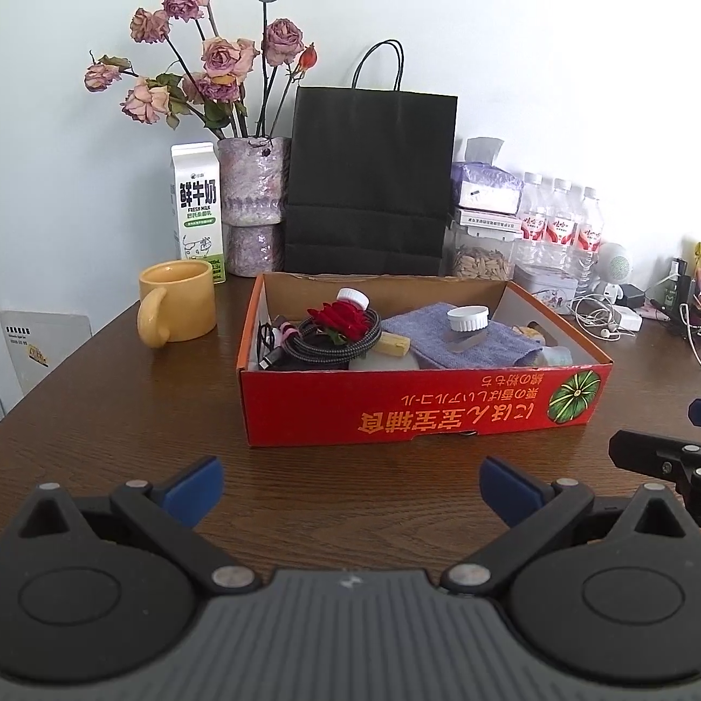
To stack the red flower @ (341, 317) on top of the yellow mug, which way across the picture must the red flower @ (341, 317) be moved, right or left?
left

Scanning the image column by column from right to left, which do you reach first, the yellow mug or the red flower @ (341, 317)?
the red flower

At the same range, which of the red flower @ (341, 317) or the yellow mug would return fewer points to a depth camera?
the red flower

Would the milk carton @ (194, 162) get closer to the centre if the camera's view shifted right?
no

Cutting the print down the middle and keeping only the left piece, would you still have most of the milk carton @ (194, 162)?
yes

